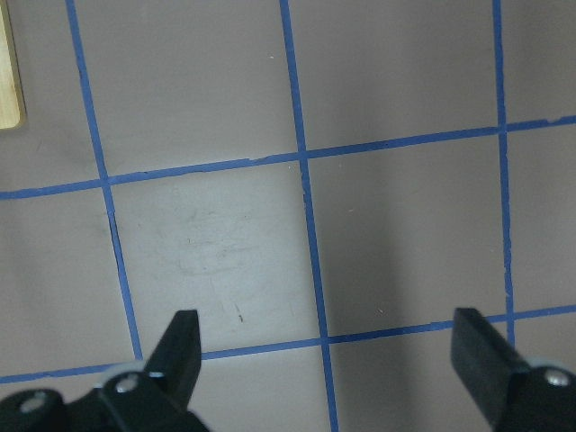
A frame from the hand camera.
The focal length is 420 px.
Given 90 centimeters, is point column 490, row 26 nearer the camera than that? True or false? True.
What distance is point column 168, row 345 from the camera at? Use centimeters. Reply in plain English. From the lens, point column 168, row 345 is about 11.9 centimeters away.
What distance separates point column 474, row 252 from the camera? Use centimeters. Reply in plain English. The distance from the camera to point column 474, row 252 is 52.6 centimeters.
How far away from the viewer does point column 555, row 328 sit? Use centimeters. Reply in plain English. Seen from the camera, point column 555, row 328 lies at a depth of 54.5 centimeters.
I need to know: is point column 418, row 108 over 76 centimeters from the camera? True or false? False.
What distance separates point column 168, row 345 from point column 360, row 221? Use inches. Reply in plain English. Point column 168, row 345 and point column 360, row 221 are 16.3 inches apart.
